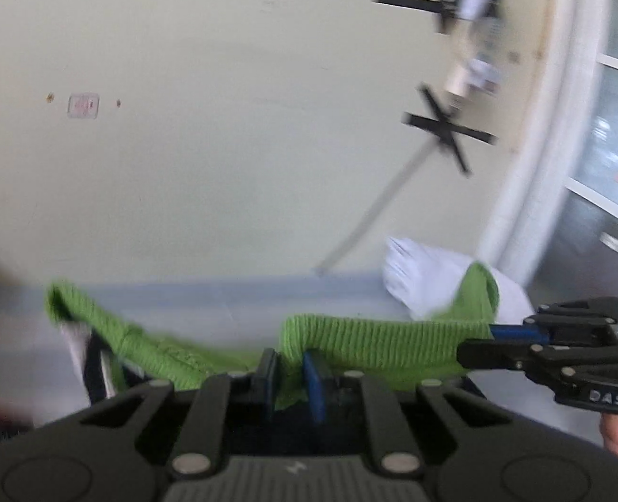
> Looking at this photo, what's the depth of the spot at (276, 300), in cm? Round it. Tell me briefly.
Close to 44cm.
> From this vantage point, how far off is the white cloth, in cm? Round it. Tell me briefly. Write 'NOT_FOUND' for anything that's not in the picture.
Close to 48cm.
> Depth reading at the spot at (330, 462), in cm? Round it. Tell me briefly.
That's 6cm.
